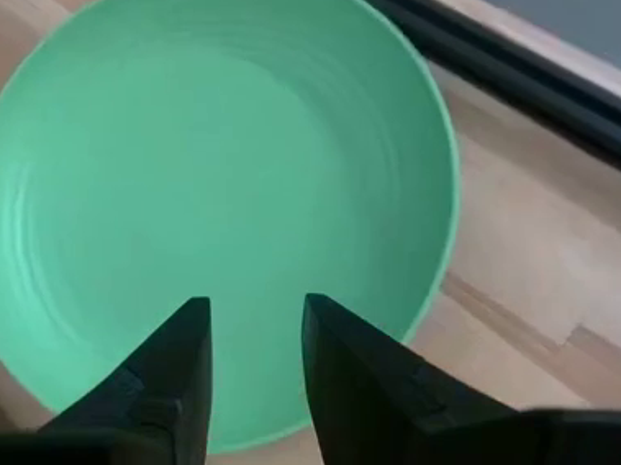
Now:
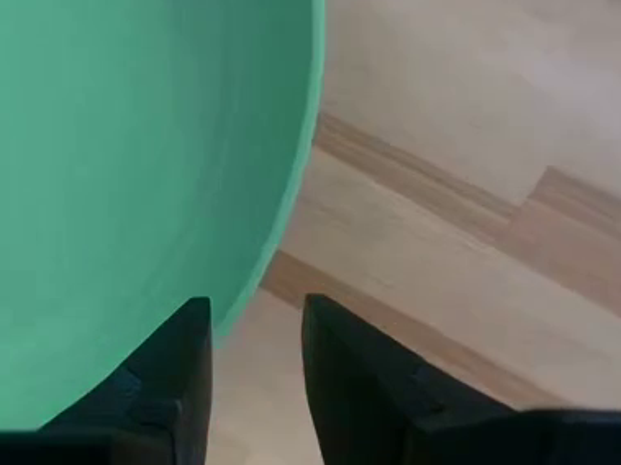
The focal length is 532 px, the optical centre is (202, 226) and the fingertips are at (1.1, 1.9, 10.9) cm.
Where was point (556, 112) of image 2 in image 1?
[585, 292]
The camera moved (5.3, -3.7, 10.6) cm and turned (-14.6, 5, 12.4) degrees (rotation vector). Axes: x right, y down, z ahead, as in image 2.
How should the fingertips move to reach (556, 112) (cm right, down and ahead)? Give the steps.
Same point in image 1: (585, 292)
Lens distortion: too large to triangulate
Estimated depth ≈ 14.3 cm
Right of the camera = (x - centre x) × depth / focal length = (556 - 202) × 14.3 / 532 = 9.5 cm
Down from the camera = (y - centre y) × depth / focal length = (112 - 226) × 14.3 / 532 = -3.1 cm
From the fingertips = (right, down, depth) - fingertips = (9.5, -3.1, 14.3) - (1.1, 1.9, 10.9) = (8.4, -5.0, 3.4) cm
Between the fingers? no
